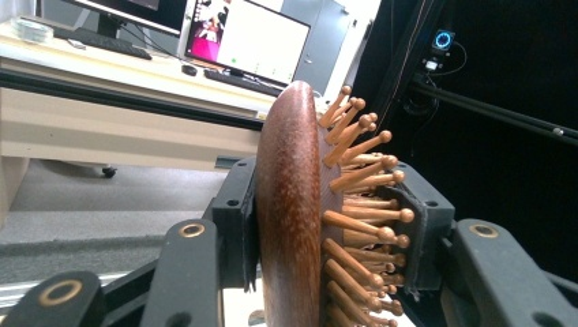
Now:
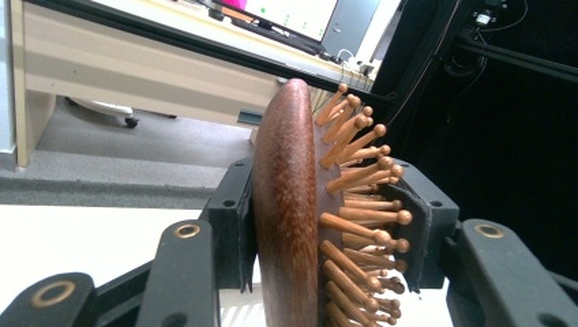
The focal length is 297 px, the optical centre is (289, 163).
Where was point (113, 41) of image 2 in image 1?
[90, 104]
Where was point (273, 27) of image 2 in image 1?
[244, 75]
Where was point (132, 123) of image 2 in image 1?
[110, 172]
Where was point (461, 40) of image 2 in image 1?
[414, 83]
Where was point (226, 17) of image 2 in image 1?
[199, 68]
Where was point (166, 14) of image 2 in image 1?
[140, 76]
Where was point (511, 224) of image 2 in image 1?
hidden
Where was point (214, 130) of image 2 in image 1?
[193, 171]
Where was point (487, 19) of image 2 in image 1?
[434, 65]
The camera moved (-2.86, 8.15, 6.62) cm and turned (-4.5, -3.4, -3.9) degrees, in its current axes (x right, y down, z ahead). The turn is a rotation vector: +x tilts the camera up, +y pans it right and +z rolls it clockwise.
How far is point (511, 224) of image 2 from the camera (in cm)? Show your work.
Same point in image 1: hidden, so can't triangulate
Depth by eye ≈ 105.8 cm
